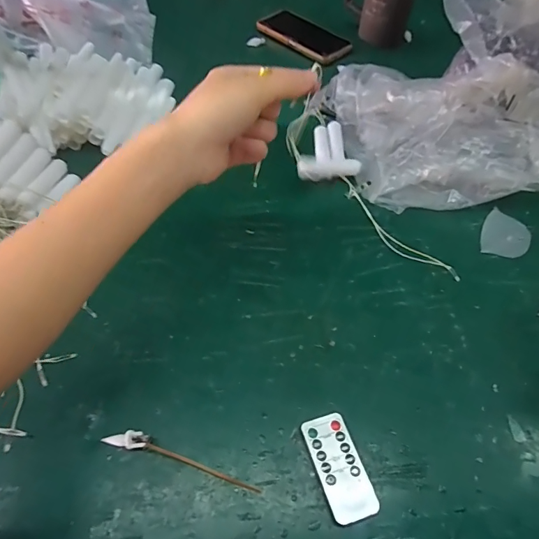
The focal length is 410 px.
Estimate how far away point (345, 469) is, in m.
0.34
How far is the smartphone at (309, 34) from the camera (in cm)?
72.2
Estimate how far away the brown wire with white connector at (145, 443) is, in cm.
34.5
